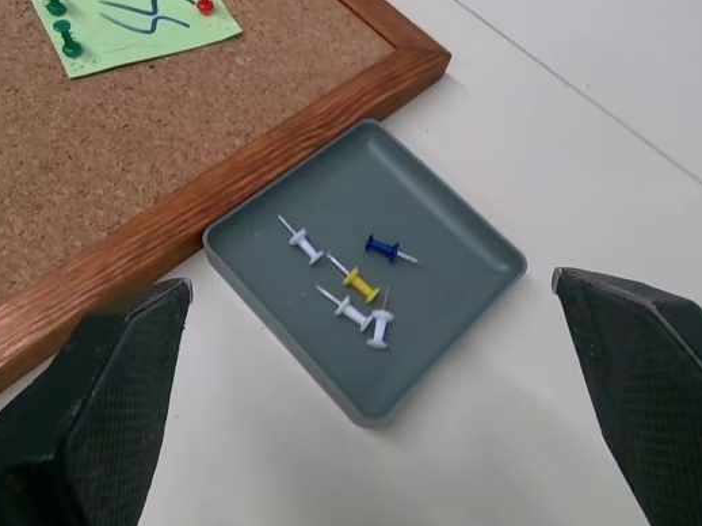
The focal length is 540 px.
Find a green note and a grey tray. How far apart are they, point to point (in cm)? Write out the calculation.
Green note: at (133, 16), depth ≈ 22.8 cm
Grey tray: at (441, 223), depth ≈ 21.7 cm
Difference across the image ≈ 15.7 cm
Depth difference = 22.8 - 21.7 = 1.1 cm
Distance = sqrt(difference across the image^2 + depth difference^2) = sqrt(15.7^2 + 1.1^2) = 15.7 cm
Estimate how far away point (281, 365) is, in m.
0.184
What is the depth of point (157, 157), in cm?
20.0
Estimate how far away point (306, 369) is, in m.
0.183
